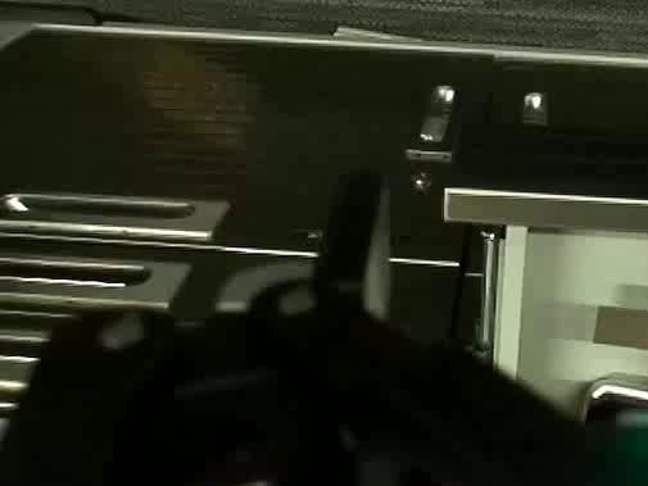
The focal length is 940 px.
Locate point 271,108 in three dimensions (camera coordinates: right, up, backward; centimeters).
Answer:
(-5.7, 15.2, -106.8)

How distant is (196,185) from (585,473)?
81.4cm

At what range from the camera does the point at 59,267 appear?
74.3cm

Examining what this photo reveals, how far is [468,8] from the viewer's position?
4.563ft

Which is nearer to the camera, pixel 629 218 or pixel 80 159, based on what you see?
pixel 629 218

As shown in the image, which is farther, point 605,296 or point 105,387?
point 605,296

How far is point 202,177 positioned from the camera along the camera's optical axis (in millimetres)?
895

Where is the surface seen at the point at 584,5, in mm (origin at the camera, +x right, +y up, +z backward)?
(387, 354, -1346)

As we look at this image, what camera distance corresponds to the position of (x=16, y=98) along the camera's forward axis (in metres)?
1.109

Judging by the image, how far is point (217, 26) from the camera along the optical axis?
1.501m

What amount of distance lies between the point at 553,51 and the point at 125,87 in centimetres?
60.1

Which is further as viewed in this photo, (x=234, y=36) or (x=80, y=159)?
(x=234, y=36)

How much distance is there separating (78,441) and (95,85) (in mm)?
1102

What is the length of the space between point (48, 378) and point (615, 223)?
39.5cm

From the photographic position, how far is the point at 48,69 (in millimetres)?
1217

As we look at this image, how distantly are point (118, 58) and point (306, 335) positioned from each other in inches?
47.38

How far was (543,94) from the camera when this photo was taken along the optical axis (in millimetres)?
1101

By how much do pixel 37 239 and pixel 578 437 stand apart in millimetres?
745

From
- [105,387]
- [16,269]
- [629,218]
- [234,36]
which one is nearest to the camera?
[105,387]

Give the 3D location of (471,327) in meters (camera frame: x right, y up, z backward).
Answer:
(0.104, -0.060, -0.663)

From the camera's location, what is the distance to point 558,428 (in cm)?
8.5

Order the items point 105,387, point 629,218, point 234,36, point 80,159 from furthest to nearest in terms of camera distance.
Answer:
1. point 234,36
2. point 80,159
3. point 629,218
4. point 105,387

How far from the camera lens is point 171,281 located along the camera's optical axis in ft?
2.365
